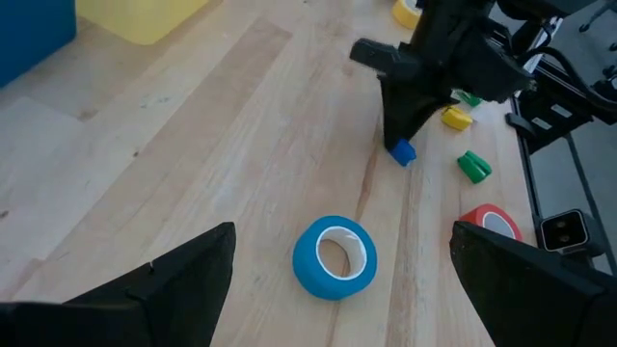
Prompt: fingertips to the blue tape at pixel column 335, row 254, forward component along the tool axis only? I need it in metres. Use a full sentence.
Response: To be level with the blue tape at pixel column 335, row 254, the gripper must still advance 0.12 metres.

